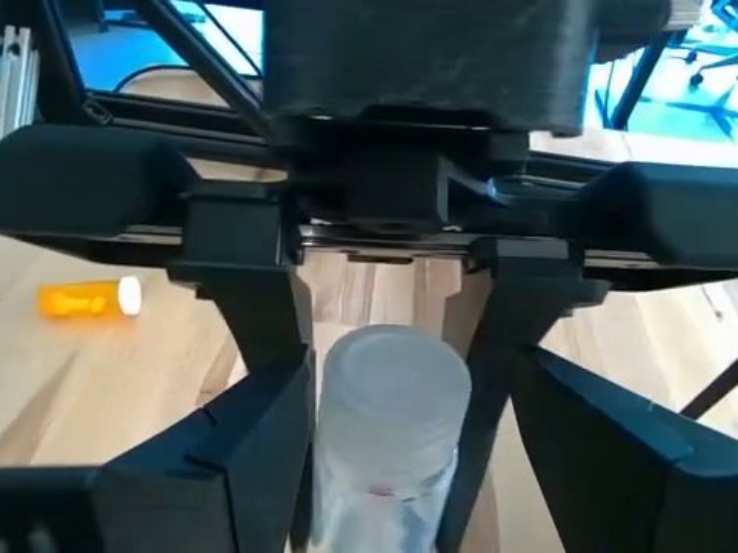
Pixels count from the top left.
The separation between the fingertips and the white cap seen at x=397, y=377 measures 0.6 centimeters.
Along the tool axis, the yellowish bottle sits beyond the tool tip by 22.3 centimeters.
